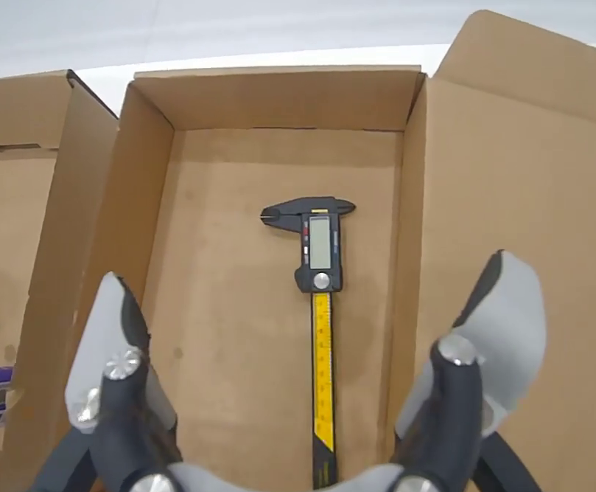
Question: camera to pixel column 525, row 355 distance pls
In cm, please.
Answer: 8.0

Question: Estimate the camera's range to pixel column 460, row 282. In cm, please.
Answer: 19.8

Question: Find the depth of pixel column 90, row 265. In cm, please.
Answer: 23.4

